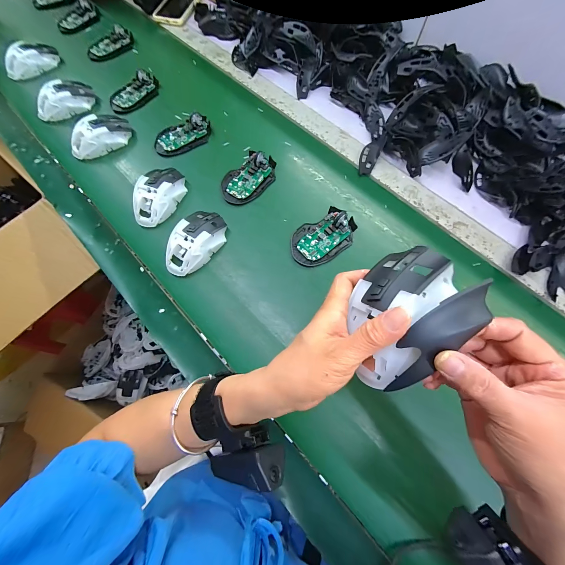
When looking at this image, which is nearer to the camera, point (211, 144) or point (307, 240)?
point (307, 240)

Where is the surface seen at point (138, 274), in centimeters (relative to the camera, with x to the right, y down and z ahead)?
(-22.2, -1.2, 38.3)

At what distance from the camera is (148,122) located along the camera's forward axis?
0.503 m

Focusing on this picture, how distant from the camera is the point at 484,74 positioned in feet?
1.522

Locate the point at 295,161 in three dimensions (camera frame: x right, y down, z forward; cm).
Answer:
(2.5, -22.8, 46.7)

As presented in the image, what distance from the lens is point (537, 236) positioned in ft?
1.380

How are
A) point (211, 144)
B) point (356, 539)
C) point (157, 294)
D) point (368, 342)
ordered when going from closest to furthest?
point (368, 342) → point (356, 539) → point (157, 294) → point (211, 144)

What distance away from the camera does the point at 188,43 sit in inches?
23.89

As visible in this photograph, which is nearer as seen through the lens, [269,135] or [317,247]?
[317,247]

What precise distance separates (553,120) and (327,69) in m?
0.419

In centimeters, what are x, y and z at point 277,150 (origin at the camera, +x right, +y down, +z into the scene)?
(-0.9, -25.5, 48.0)

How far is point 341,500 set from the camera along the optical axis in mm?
295

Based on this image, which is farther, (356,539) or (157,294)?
(157,294)

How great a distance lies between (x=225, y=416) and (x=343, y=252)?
0.966 feet

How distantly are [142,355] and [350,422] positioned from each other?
57.7 cm

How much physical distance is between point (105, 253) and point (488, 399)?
1.594 feet

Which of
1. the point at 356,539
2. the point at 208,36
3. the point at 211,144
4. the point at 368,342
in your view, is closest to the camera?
the point at 368,342

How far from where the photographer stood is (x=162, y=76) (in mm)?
564

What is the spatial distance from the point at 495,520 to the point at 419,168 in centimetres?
47.2

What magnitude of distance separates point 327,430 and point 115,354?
68.3 centimetres

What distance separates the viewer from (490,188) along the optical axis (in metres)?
0.447

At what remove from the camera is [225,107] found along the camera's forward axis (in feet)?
1.713

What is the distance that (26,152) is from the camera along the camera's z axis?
0.474 metres
